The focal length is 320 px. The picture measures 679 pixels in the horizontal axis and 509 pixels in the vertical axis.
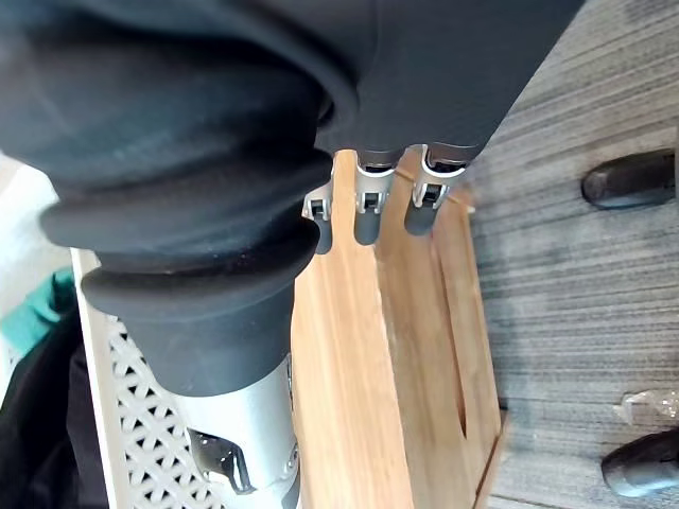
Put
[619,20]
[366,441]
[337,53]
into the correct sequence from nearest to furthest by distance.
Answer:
[337,53] → [366,441] → [619,20]

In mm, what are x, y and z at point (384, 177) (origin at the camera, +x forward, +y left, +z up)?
(137, -23, 38)

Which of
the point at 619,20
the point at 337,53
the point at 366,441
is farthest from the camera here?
the point at 619,20

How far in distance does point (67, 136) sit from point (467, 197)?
24.96 inches

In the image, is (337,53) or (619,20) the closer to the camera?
(337,53)

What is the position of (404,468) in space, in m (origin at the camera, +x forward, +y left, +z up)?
(0.248, -0.057, -0.156)

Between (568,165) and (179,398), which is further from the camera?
(568,165)

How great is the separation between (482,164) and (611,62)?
224 mm

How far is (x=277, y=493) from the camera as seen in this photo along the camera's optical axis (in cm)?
7.7

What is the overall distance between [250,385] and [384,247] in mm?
210

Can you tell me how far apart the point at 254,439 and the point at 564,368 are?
0.621m

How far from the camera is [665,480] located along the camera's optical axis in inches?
17.10

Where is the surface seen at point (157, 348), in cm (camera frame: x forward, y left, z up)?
(6.1, 3.3, -1.5)

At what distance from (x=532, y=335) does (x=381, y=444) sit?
0.422 metres

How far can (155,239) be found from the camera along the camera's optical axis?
0.050 metres

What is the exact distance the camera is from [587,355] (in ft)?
1.668

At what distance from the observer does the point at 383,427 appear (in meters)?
0.254

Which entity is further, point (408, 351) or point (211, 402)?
point (408, 351)

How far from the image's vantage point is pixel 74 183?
0.047 metres

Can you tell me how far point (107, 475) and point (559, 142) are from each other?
26.89 inches

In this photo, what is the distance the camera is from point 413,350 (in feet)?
0.932

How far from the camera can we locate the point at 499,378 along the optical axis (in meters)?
0.577

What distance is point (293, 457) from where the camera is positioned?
3.22 inches
